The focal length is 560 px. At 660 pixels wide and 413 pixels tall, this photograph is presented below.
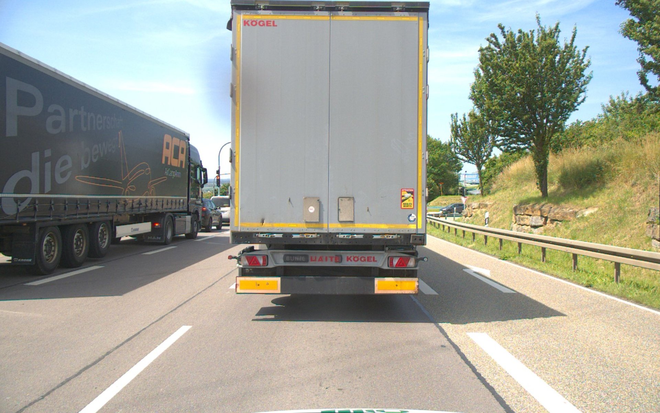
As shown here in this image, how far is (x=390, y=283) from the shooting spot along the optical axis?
7172 millimetres

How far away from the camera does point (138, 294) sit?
927cm

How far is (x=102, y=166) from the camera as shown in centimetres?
1340

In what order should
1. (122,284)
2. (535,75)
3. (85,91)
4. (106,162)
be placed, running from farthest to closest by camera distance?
(535,75) > (106,162) > (85,91) > (122,284)

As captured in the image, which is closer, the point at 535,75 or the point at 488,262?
the point at 488,262

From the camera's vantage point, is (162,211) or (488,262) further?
(162,211)

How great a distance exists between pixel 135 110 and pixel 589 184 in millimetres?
17737

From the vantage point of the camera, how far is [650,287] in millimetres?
10667

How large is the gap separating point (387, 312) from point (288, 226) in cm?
182

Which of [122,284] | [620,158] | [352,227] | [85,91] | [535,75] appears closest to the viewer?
[352,227]

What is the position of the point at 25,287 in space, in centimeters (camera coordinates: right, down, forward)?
(-545, 142, 978)

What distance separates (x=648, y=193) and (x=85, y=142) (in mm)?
16855

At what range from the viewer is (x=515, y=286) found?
35.3 ft

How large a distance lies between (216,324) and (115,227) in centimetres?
854

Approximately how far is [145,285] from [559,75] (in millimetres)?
17072

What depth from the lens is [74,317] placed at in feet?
24.0

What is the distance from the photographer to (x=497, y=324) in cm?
735

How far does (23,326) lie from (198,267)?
20.9ft

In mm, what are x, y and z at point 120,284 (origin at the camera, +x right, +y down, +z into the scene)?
(-3957, 1427, 10220)

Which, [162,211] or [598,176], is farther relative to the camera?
[598,176]

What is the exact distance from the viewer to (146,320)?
716 cm

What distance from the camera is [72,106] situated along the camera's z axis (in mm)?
11788

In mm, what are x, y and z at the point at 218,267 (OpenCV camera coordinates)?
(-2779, 1458, 13130)
